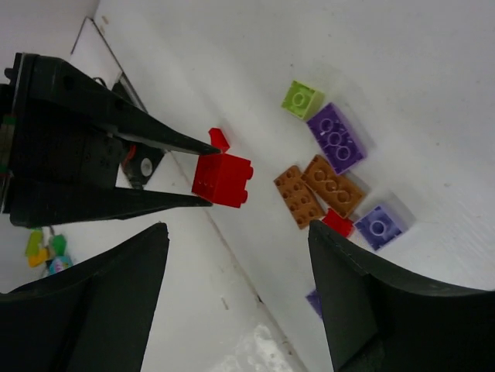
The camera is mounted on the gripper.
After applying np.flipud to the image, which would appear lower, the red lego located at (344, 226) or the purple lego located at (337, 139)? the purple lego
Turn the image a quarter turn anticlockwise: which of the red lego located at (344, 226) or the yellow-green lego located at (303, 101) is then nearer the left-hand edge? the yellow-green lego
